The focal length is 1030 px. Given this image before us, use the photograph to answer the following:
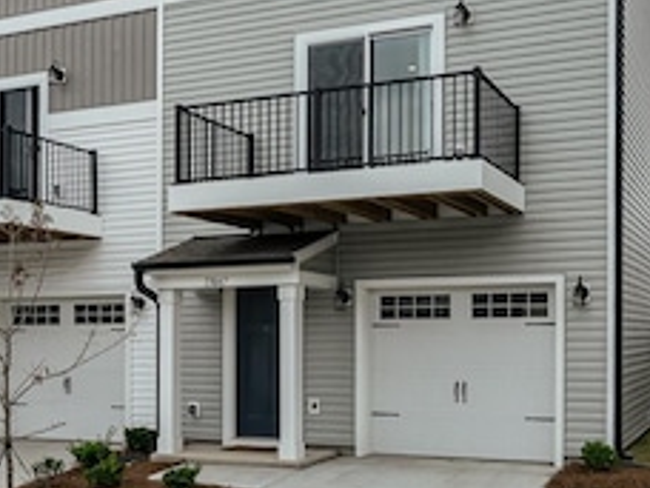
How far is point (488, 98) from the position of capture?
12018 millimetres

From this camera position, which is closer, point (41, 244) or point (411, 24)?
point (411, 24)

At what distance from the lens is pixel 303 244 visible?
12992mm

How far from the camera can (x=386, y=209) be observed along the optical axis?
12.5m

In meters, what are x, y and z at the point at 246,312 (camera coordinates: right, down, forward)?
(-1.05, 0.89, 14.10)

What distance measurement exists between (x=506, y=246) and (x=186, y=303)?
15.2ft

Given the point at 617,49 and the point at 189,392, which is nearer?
the point at 617,49

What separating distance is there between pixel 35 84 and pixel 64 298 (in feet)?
10.7

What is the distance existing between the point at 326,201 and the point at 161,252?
3.53 meters

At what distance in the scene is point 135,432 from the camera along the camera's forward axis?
1385 centimetres

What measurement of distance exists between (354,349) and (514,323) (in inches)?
82.1

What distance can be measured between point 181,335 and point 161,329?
35cm

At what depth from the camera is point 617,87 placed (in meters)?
11.7

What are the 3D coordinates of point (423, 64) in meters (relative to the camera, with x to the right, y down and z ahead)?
(1.23, -2.26, 12.75)

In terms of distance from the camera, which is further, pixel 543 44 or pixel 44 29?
pixel 44 29

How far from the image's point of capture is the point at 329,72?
13.4 m

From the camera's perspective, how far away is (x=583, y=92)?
1187 centimetres

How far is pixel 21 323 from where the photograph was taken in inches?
639

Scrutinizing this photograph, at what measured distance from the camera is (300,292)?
12.6 m

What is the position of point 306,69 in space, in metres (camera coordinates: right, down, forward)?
(-0.24, -2.30, 13.48)

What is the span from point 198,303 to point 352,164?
3.65 meters
